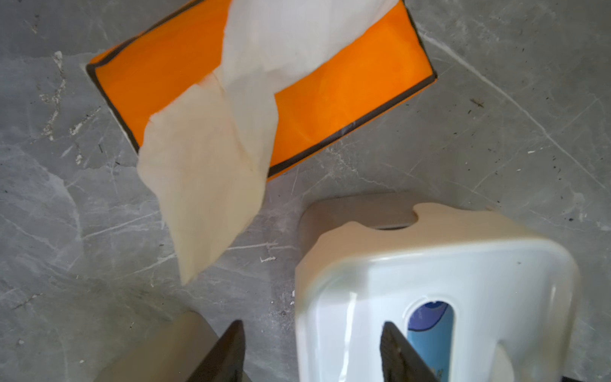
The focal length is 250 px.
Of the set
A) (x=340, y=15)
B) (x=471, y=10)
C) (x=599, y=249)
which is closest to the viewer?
(x=340, y=15)

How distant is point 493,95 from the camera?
0.206 metres

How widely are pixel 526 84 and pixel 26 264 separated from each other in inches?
16.97

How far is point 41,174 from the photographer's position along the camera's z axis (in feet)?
0.651

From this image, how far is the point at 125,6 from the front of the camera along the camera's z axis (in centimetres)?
18.5

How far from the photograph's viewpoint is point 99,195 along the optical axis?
0.203 meters

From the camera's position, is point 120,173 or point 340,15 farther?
point 120,173

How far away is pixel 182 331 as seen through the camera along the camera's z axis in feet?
0.651

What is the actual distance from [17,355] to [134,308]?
0.351 ft

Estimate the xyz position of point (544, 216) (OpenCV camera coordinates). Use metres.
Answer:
(0.213, 0.022, 0.222)

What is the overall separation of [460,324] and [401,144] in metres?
0.127

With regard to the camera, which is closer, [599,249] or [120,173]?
[120,173]

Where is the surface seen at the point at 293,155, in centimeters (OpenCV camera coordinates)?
(-0.6, -1.7, 12.7)

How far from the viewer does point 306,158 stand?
13.0 centimetres

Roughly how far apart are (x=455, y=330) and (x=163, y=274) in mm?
215

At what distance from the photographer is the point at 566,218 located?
224 millimetres

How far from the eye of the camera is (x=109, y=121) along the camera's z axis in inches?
7.70

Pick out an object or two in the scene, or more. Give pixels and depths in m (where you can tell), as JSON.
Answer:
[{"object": "orange pack", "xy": [336, 90], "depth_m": 0.122}, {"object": "blue tissue pack", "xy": [430, 341]}]
